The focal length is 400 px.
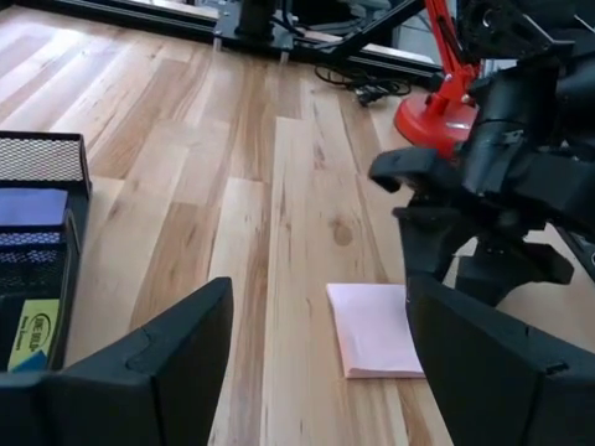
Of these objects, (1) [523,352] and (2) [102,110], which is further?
(2) [102,110]

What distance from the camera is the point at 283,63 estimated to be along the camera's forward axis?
640 millimetres

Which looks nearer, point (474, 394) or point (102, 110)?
point (474, 394)

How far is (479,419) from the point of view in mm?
75

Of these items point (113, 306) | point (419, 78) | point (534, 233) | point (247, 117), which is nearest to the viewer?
point (113, 306)

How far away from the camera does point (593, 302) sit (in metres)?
0.366

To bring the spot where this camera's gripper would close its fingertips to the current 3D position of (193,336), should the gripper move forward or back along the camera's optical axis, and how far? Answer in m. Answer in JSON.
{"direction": "back", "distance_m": 0.038}

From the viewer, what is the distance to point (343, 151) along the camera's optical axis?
47.3 centimetres

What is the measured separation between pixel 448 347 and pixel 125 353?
0.208ft

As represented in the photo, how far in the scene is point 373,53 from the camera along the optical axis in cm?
70.7

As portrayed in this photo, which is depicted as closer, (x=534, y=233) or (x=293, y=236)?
(x=293, y=236)

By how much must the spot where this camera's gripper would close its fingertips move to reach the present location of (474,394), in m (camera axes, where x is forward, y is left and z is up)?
(-0.033, -0.026, -0.013)

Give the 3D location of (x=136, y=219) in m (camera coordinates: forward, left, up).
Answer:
(0.322, 0.130, 0.003)

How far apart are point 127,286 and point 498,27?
315mm

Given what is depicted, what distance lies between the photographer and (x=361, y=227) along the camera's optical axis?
37.7 centimetres

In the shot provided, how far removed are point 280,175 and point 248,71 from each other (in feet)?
0.834

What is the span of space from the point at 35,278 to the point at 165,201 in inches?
4.77

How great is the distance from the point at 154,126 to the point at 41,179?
0.144 metres

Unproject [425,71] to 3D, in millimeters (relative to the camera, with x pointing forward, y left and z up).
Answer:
(709, -225, 267)

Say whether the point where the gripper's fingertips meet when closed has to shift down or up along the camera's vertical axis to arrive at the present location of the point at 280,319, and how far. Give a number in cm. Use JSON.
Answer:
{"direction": "down", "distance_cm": 4.8}

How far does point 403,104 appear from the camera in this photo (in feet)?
1.845

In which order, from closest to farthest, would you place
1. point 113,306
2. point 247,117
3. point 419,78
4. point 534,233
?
point 113,306
point 534,233
point 247,117
point 419,78

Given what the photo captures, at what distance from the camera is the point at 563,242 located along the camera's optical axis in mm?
426

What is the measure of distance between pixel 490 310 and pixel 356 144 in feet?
1.391

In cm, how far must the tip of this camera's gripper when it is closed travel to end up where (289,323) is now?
17.9

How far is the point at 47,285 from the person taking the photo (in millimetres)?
252

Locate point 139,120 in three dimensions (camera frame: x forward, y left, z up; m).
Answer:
(0.432, 0.172, 0.111)
